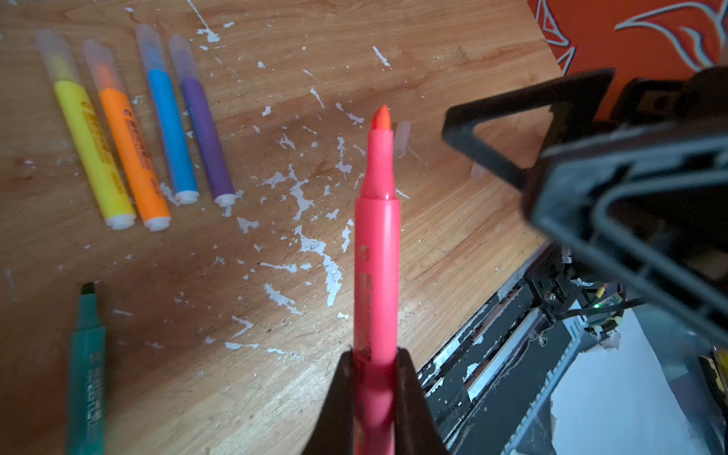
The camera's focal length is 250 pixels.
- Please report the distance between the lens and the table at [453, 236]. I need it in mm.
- roughly 292 millimeters
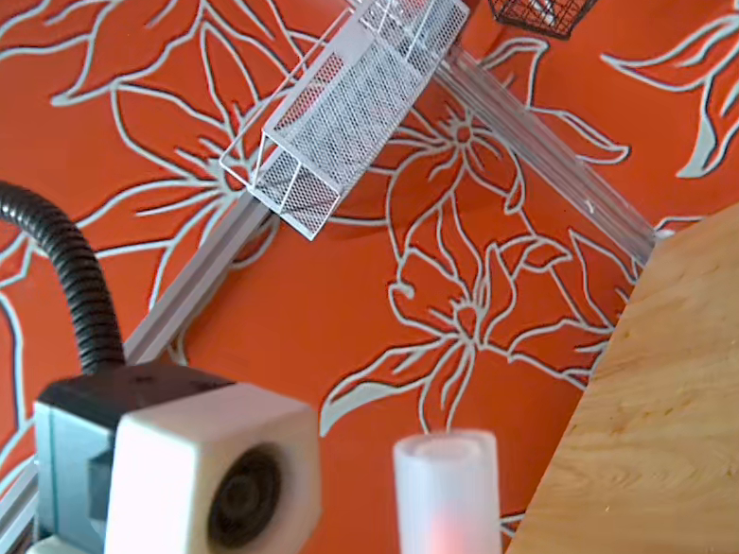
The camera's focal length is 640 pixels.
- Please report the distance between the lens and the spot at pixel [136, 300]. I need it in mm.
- roughly 684 millimeters
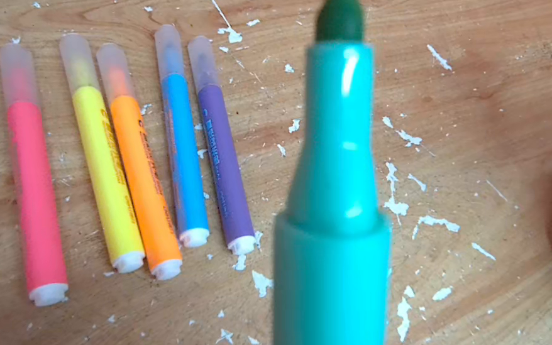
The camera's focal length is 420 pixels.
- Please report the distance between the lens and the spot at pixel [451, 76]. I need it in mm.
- roughly 341 millimeters
